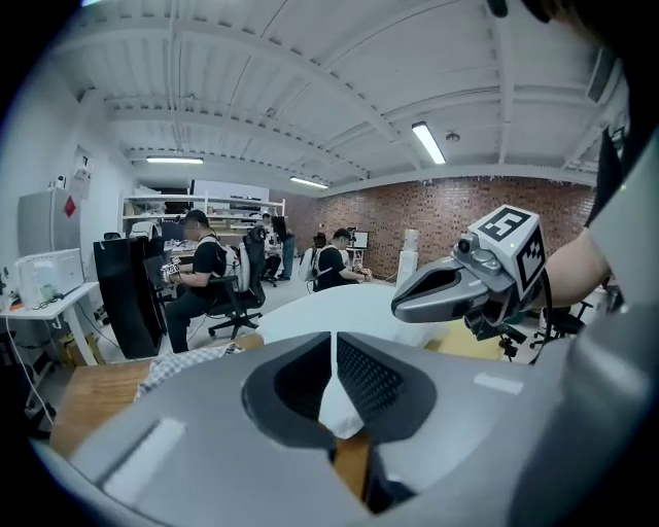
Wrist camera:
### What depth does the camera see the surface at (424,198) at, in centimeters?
310.9 cm

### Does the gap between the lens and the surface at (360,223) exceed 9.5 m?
No

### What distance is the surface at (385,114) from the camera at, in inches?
73.5 in

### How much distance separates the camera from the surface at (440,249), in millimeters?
2872 mm

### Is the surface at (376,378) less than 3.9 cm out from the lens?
No

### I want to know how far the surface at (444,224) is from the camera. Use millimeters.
2826 mm

